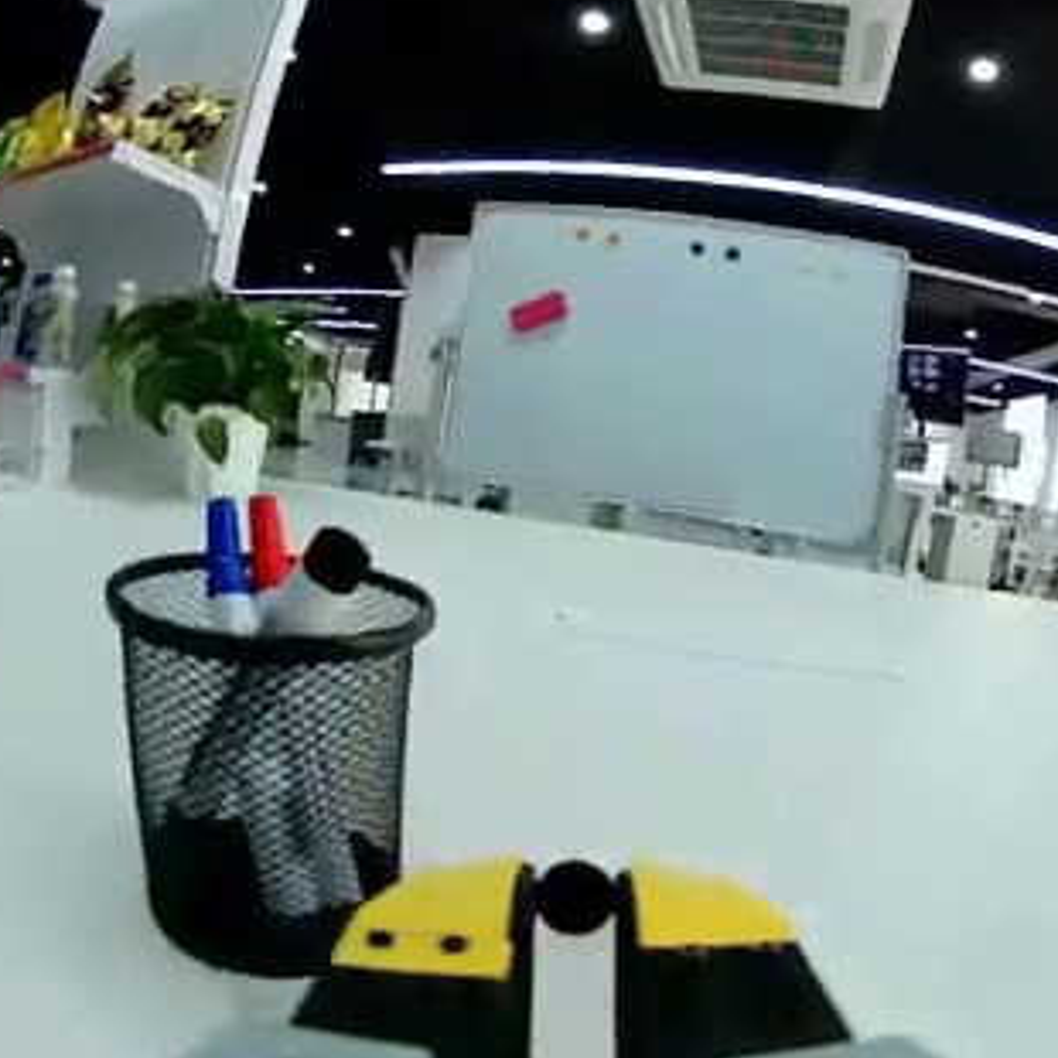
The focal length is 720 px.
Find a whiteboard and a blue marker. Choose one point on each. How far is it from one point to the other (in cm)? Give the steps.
Whiteboard: pixel (711, 380), depth ≈ 134.6 cm
Blue marker: pixel (226, 544), depth ≈ 19.2 cm
Difference across the image ≈ 44.0 cm
Depth difference = 134.6 − 19.2 = 115.4 cm
Distance = √(difference across the image² + depth difference²) = √(44.0² + 115.4²) = 123.5 cm
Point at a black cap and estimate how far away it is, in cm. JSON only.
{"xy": [332, 561], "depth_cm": 13.8}
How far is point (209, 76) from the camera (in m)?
1.094
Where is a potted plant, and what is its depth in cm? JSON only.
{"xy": [213, 366], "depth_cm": 83.3}
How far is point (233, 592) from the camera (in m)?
0.186
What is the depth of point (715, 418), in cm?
135.1
